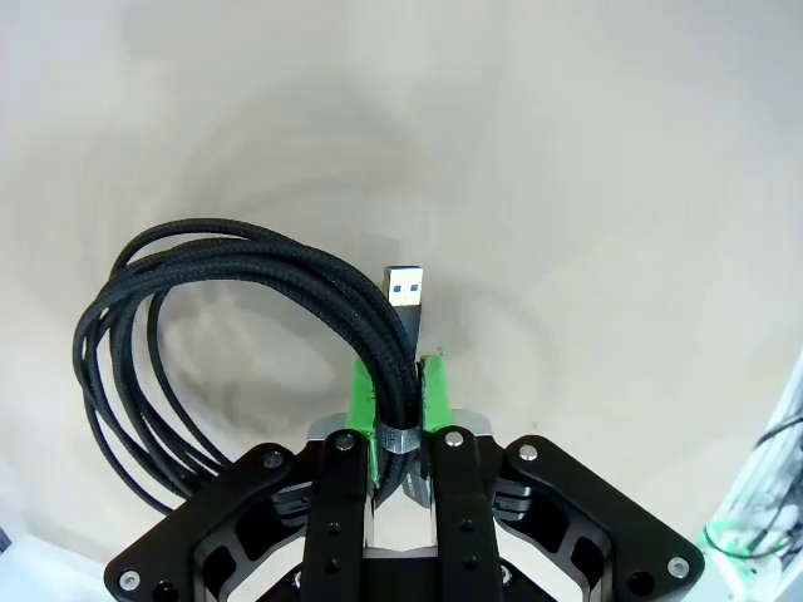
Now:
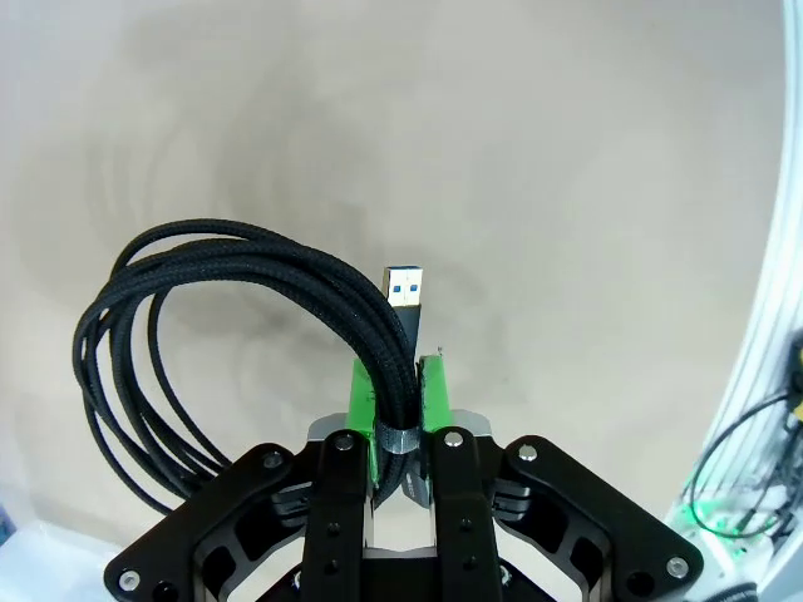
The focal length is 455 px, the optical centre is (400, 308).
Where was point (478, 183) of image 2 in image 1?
[517, 205]
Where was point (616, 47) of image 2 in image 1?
[679, 51]
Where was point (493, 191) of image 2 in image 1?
[534, 215]
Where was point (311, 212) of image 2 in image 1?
[319, 234]
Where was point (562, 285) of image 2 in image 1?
[605, 323]
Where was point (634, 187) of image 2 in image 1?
[690, 214]
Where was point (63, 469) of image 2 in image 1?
[53, 488]
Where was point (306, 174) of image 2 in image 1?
[313, 189]
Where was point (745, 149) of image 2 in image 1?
out of view
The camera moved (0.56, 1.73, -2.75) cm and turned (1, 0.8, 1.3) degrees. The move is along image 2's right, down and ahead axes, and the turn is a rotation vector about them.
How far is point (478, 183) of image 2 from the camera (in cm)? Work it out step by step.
Match in image 1: (517, 205)
Lens distortion: small
Without the rotation = (517, 205) rotated by (-1, -0.8, -1.3) degrees = (508, 211)
Disparity in x = 508 − 478 = 30 px
Pixels from centre = 508 − 400 = 108 px
Depth = (focal length × move right − pixels from centre × move ahead) ÷ disparity = (455 × 0.56 − 108 × (-2.75)) ÷ 30 = (254.8 − (-297)) ÷ 30 = 551.8 ÷ 30 = 18.4 cm
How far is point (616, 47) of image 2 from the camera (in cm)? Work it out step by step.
Match in image 1: (679, 51)
Lens distortion: too large to triangulate
Estimated depth ≈ 15.3 cm
